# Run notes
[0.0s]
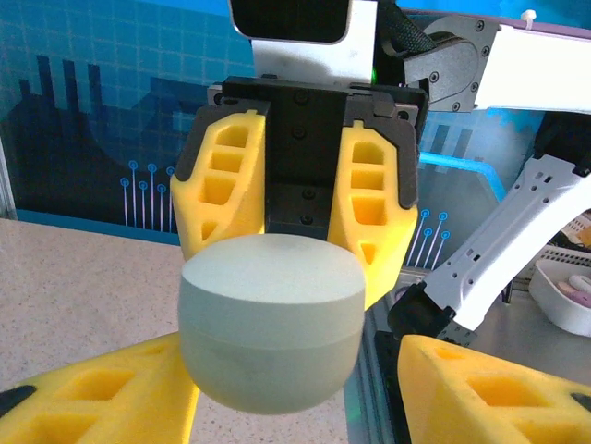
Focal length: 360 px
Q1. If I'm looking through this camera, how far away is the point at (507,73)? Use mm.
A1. 251mm

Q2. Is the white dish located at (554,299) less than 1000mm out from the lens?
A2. yep

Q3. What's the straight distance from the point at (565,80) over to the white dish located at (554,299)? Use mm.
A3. 518mm

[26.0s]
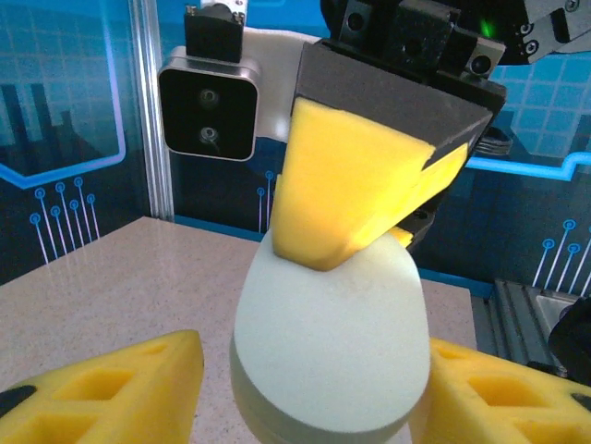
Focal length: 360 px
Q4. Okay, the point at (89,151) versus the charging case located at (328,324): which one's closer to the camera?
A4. the charging case located at (328,324)

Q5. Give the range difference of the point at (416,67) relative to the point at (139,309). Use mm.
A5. -408mm

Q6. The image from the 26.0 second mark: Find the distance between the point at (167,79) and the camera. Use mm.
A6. 143mm

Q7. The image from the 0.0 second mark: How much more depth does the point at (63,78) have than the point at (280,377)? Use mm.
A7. 553mm

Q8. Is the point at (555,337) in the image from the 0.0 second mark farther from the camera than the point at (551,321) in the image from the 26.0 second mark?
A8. yep

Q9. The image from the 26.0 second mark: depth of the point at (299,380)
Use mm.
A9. 68mm

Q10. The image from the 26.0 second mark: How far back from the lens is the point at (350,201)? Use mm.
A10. 80mm

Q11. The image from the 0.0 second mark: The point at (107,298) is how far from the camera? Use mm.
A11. 538mm

